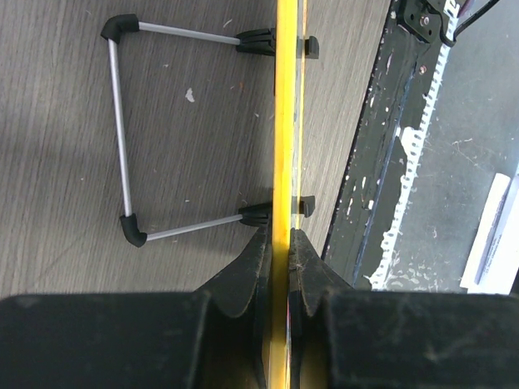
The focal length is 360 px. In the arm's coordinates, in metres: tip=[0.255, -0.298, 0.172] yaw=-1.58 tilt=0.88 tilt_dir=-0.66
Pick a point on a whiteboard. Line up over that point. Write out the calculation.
Whiteboard: pixel (286, 114)
Going straight down, the gripper lands at: (157, 178)
Offset right in the image ≈ -0.016 m, after correcting for the viewing angle (in raw pixels, the point is right of the landing spot)
Offset up in the image ≈ 0.049 m
Image right, in the arm's axes = (cos(yaw), sin(yaw)) = (cos(-1.58), sin(-1.58)) = (-0.009, -1.000)
Image up, in the arm's axes = (-sin(yaw), cos(yaw)) = (1.000, -0.009)
Move = offset right × image right + offset up × image up = -0.016 × (-0.009, -1.000) + 0.049 × (1.000, -0.009) = (0.049, 0.016) m
Goal = tip + move = (0.255, -0.298) + (0.049, 0.016) = (0.304, -0.282) m
Distance to move = √(0.049² + 0.016²) = 0.052 m
Lined up before moving (within 0.02 m)? 0.052 ≥ 0.02, so no
